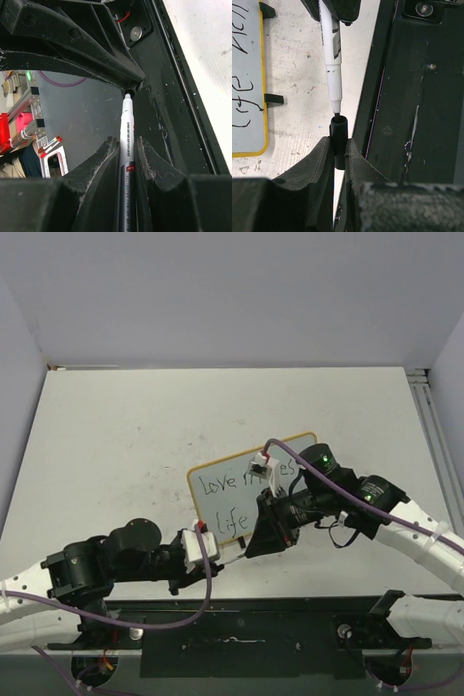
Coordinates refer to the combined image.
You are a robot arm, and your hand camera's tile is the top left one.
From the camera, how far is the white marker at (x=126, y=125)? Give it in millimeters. That's 151 millimeters.
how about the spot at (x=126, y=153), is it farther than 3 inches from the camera Yep
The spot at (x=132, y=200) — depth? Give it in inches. 4.2 inches from the camera.
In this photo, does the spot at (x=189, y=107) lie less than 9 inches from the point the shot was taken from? Nope
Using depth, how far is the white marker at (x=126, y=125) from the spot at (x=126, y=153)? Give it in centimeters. Estimated: 2.8 centimeters.
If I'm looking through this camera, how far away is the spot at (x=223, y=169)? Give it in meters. Roughly 0.310 meters.
